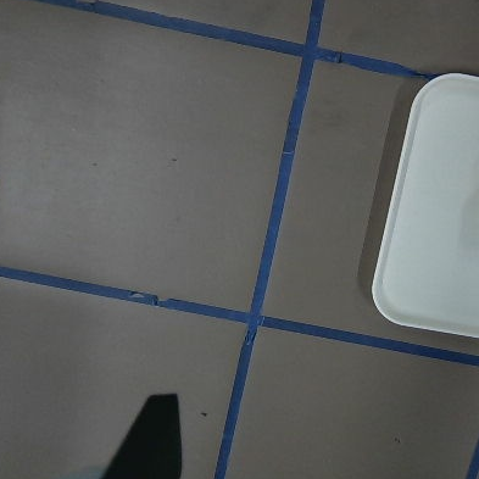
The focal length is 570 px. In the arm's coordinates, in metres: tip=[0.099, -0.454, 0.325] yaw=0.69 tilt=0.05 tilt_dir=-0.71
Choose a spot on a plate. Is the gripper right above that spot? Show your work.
Plate: pixel (456, 272)
Spot straight below the gripper: (317, 204)
Error right in the image ≈ 0.122 m
Error up in the image ≈ -0.066 m
Image right, in the arm's axes = (cos(yaw), sin(yaw)) = (cos(0.69), sin(0.69)) = (0.771, 0.637)
Image up, in the arm's axes = (-sin(yaw), cos(yaw)) = (-0.637, 0.771)
Move = error right × image right + error up × image up = 0.122 × (0.771, 0.637) + (-0.066) × (-0.637, 0.771) = (0.136, 0.027) m
New position = tip + move = (0.099, -0.454) + (0.136, 0.027) = (0.235, -0.427) m
Length of the move = √(0.136² + 0.027²) = 0.139 m
Lined up (within 0.02 m)? 0.139 ≥ 0.02, so no
